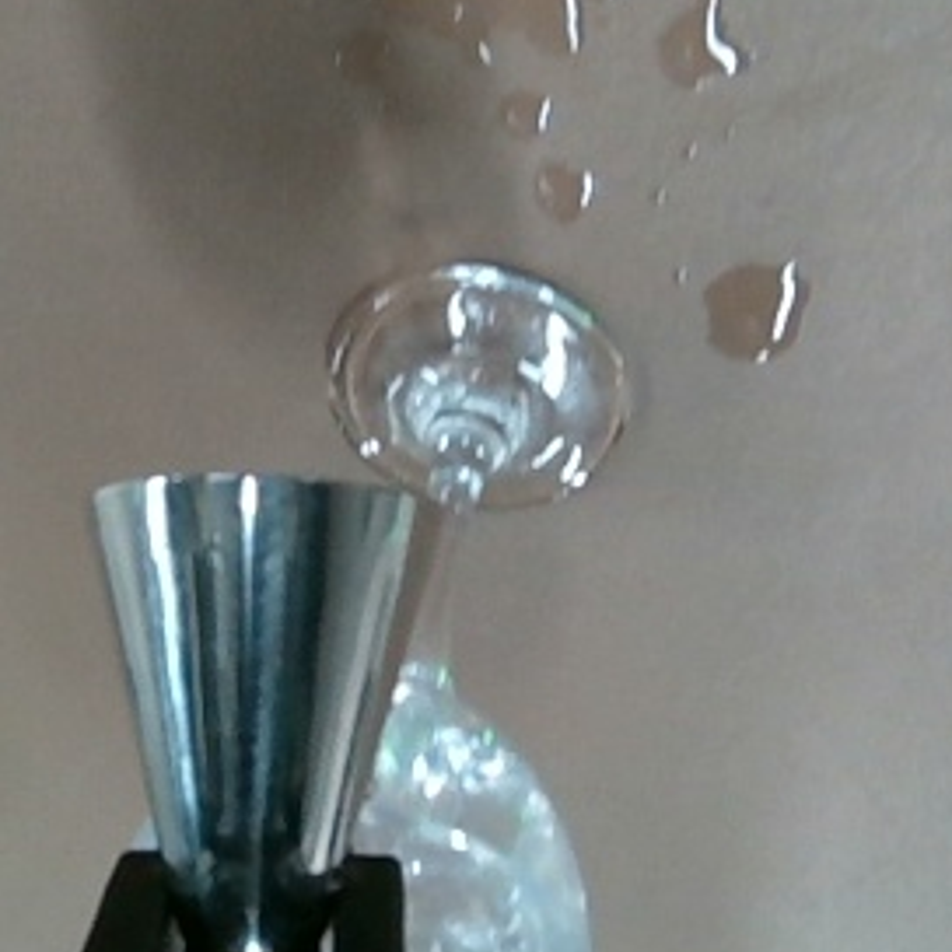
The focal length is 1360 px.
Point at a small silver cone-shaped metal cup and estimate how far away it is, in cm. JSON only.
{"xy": [264, 589], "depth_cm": 13.9}
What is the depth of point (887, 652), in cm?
34.2
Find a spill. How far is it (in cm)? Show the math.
Pixel: (754, 302)
Endpoints: (708, 313), (803, 313)
Size in pixels = 803 − 708 = 95 px
Actual size ≈ 1.9 cm
Depth = focal length × actual size ÷ size in pixels = 1360 × 1.9 ÷ 95 = 27.2 cm
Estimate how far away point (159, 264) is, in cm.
30.8
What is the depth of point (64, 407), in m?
0.346
